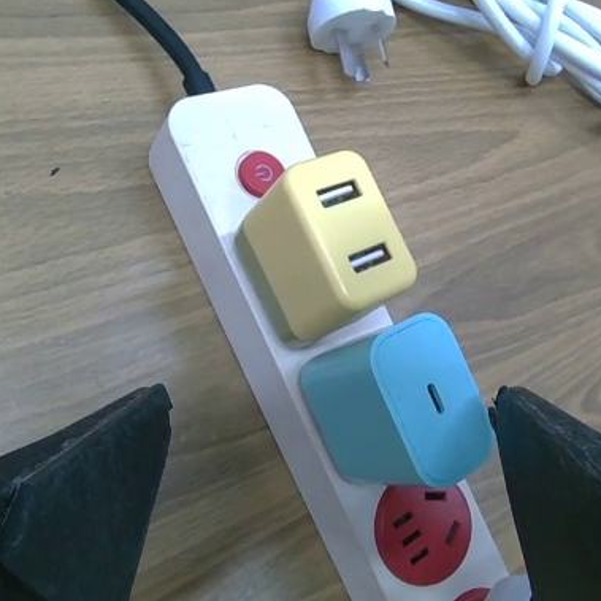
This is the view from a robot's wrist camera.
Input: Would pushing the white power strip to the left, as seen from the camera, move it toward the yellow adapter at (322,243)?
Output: no
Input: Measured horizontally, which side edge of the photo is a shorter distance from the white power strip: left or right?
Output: left
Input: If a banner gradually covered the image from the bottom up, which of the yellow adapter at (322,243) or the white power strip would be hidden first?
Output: the yellow adapter
